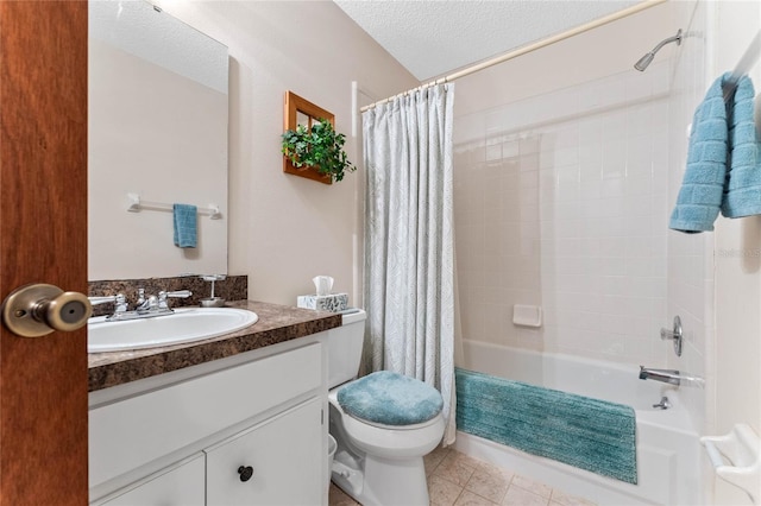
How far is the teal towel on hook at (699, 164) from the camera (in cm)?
63.0
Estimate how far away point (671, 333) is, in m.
1.41
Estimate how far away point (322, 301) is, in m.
1.51
